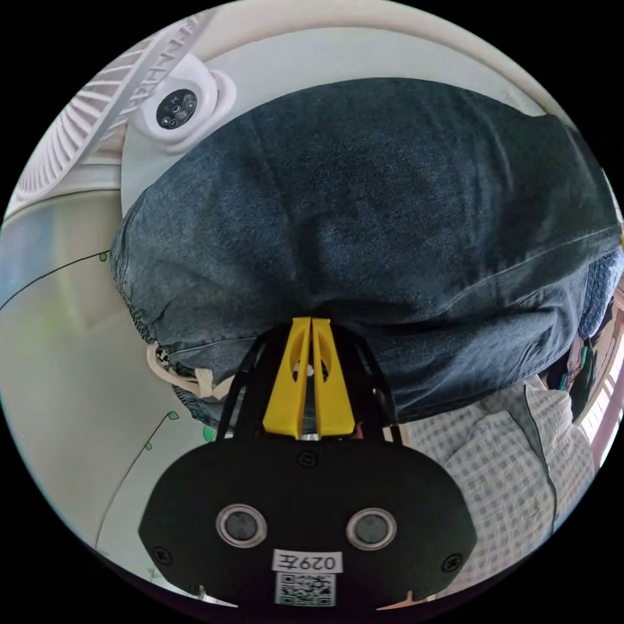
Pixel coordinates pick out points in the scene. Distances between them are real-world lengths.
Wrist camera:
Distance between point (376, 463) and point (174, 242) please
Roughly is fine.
The vector from point (376, 463) to point (174, 242) has a length of 21 cm.

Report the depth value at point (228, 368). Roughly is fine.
In camera coordinates, point (228, 368) has a depth of 20 cm.

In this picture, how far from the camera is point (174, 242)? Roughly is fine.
The z-distance from the camera to point (174, 242) is 13 cm.

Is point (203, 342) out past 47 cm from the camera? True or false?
false

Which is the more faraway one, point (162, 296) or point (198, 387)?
Between point (162, 296) and point (198, 387), the greater distance from the camera belongs to point (198, 387).

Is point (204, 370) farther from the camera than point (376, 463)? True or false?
true

